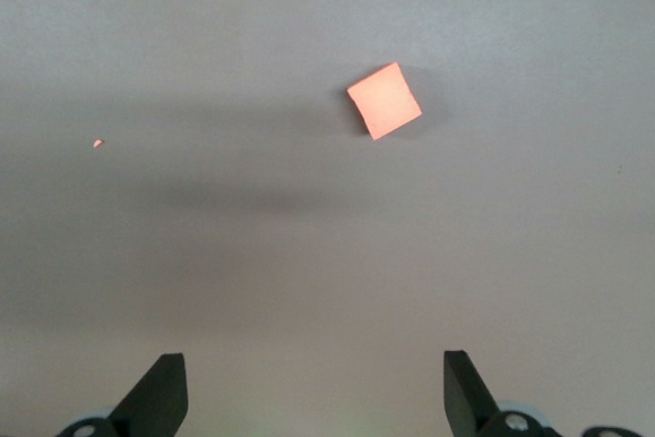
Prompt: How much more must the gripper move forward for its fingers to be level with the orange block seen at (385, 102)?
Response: 13.8 in.

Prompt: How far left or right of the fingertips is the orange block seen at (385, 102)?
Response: Right 2.4 in.

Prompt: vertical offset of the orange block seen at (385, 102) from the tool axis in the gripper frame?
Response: Up 5.1 in.

